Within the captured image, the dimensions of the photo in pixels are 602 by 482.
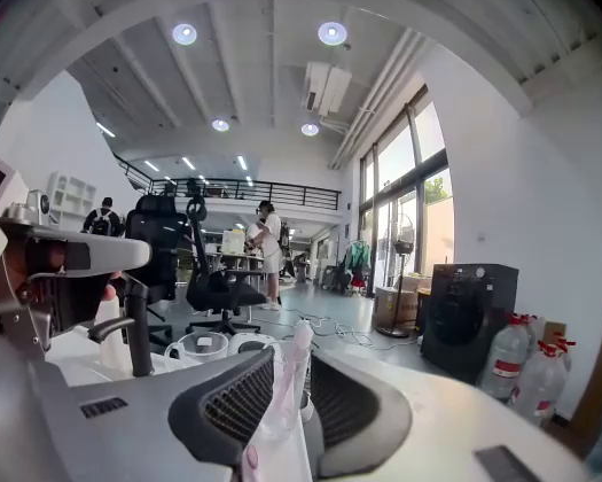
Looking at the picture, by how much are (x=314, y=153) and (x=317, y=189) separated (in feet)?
5.106

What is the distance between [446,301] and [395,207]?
3.061m

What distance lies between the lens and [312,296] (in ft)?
12.324

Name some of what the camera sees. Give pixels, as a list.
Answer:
- pink toothbrush (292, 365)

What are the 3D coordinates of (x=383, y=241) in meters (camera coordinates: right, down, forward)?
(2.064, -0.018, 4.153)

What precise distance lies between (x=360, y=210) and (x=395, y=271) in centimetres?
263.1

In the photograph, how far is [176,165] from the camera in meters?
6.283

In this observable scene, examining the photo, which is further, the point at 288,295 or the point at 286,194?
the point at 286,194

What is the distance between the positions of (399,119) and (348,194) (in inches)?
113.17

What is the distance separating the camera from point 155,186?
606.6 centimetres

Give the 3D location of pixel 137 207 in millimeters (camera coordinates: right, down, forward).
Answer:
(-1320, -321, 1082)

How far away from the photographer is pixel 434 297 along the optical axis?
132.6 centimetres

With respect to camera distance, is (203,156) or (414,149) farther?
(203,156)

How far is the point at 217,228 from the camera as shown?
24.154 feet

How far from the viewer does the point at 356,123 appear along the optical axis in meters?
4.575

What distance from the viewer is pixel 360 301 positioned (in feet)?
12.214

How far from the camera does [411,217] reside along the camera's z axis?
3.237m

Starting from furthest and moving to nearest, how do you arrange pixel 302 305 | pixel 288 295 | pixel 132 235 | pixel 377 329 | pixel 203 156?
pixel 203 156
pixel 288 295
pixel 302 305
pixel 377 329
pixel 132 235
